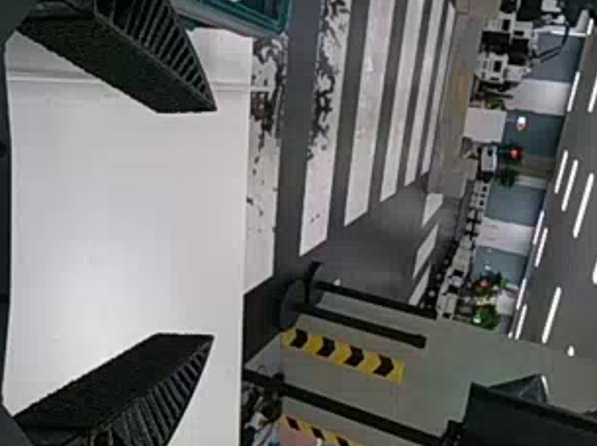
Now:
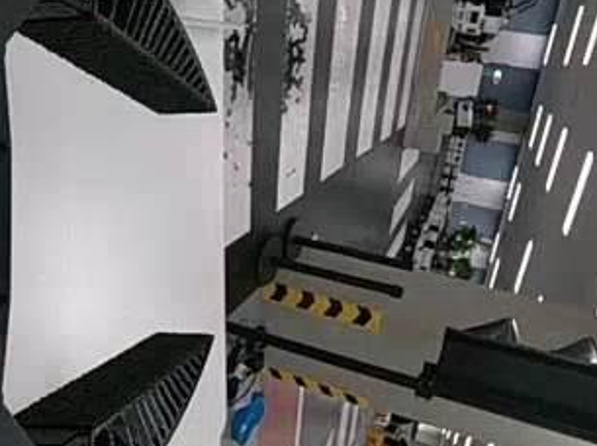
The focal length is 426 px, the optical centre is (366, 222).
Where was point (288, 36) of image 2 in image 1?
[316, 87]
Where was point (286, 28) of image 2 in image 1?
[314, 80]
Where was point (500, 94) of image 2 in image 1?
[524, 140]
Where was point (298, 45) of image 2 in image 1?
[325, 96]
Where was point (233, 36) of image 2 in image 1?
[263, 90]
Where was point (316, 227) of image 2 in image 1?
[338, 273]
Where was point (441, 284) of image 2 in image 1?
[465, 334]
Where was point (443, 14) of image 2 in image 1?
[467, 64]
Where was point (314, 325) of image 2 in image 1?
[333, 375]
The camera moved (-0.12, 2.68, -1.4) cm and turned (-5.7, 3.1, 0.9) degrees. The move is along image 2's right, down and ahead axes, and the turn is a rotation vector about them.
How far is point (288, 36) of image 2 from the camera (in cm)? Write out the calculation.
Same point in image 1: (316, 87)
Lens distortion: small
Without the rotation = (316, 87) rotated by (5.7, -3.1, -0.9) degrees = (288, 38)
Disparity in y = 38 − 36 = 2 px, too small to triangulate
Depth ≈ 232.6 cm
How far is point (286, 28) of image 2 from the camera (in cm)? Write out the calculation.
Same point in image 1: (314, 80)
Lens distortion: small
Without the rotation = (314, 80) rotated by (5.7, -3.1, -0.9) degrees = (285, 31)
Disparity in y = 31 − 28 = 3 px, too small to triangulate
Depth ≈ 229.2 cm
